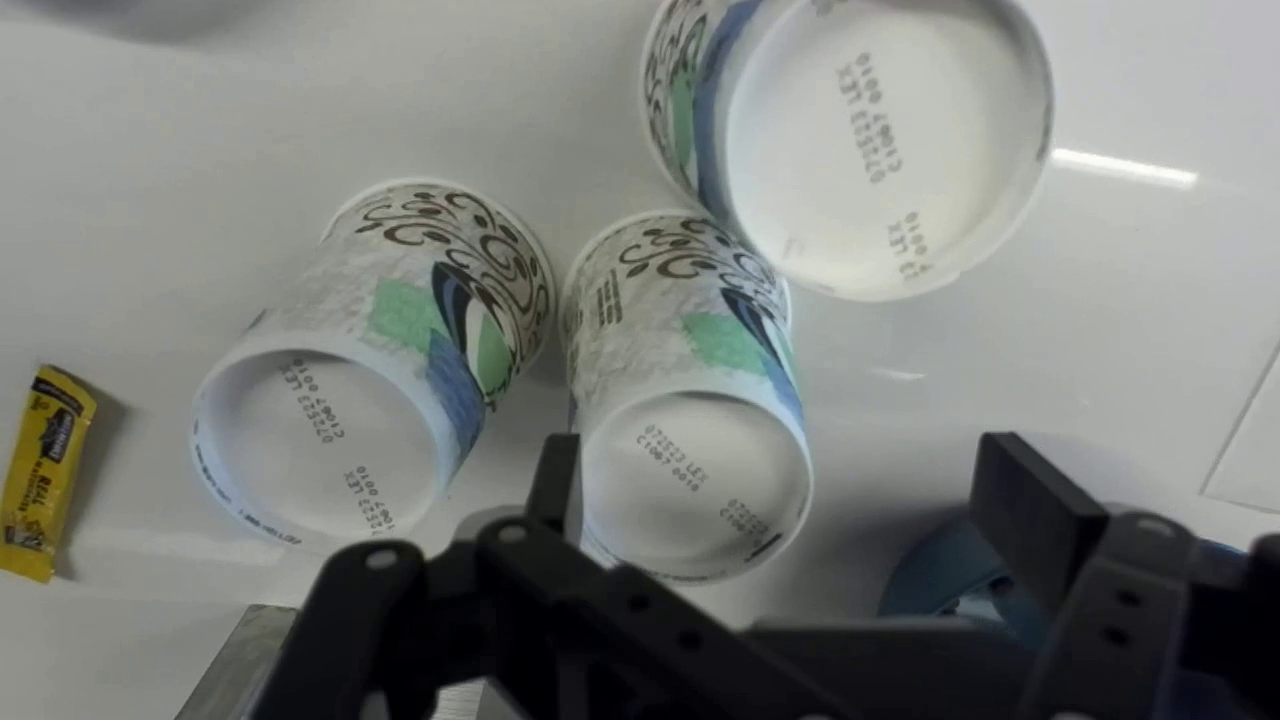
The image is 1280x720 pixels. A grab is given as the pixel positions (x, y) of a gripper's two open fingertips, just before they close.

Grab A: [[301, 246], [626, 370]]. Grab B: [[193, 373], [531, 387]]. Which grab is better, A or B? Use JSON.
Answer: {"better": "B", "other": "slips"}

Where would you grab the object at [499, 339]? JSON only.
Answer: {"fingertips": [[226, 286], [503, 459]]}

